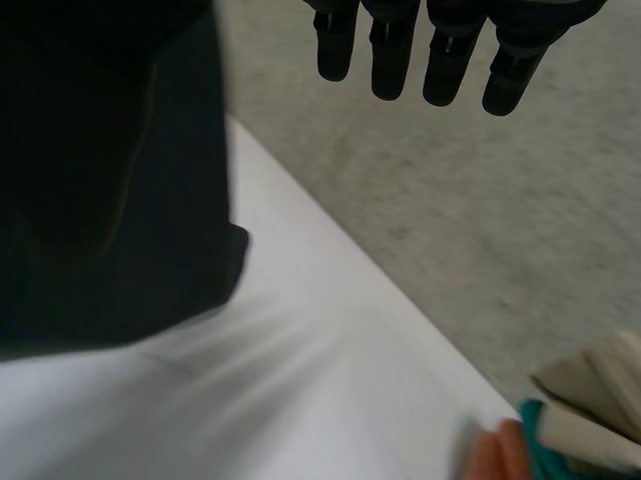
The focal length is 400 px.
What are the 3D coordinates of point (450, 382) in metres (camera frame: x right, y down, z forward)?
(0.179, 0.196, 0.528)

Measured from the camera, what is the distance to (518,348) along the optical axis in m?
0.629

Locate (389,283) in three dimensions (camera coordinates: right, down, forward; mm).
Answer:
(125, 81, 687)

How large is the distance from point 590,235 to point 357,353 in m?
0.421

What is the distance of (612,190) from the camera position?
1.861 feet

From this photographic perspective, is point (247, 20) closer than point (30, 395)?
No

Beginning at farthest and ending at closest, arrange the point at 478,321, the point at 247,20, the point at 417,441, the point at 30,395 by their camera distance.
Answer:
1. the point at 247,20
2. the point at 478,321
3. the point at 417,441
4. the point at 30,395

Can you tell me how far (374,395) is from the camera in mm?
370

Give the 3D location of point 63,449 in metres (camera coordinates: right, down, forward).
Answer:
(-0.111, 0.094, 0.171)

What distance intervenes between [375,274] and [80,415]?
52.3 centimetres

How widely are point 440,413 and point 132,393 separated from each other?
345 millimetres

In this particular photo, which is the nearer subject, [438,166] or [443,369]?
[443,369]

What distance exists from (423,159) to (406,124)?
0.068 meters

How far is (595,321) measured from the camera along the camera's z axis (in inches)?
23.00

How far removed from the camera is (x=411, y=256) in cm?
69.1

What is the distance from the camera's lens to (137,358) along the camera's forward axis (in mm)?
230

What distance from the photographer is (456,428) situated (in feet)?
1.429

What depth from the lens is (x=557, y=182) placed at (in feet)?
1.950

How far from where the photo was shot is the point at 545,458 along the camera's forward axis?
296 mm

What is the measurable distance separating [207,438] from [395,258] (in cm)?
52.6

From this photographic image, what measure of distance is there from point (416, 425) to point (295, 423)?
0.162 m

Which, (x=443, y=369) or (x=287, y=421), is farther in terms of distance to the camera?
(x=443, y=369)

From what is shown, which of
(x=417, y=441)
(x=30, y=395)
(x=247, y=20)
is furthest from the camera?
(x=247, y=20)
